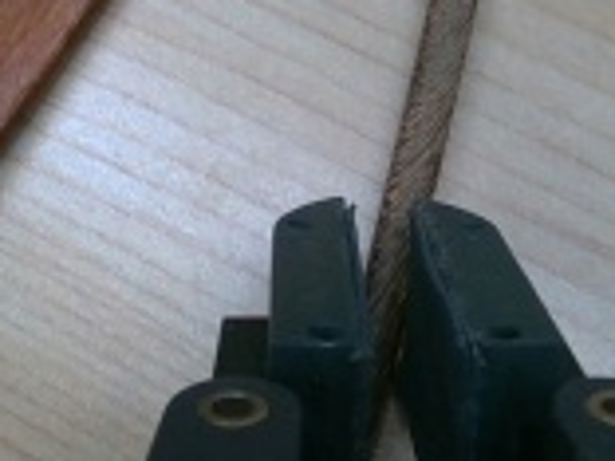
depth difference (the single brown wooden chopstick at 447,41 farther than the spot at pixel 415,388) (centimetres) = 3.6
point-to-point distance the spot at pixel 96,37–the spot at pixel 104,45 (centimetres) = 0.2
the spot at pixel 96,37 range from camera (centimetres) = 12.6
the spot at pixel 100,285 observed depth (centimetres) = 11.6
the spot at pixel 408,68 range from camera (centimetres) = 12.6
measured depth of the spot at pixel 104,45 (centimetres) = 12.6
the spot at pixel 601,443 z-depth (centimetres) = 6.4
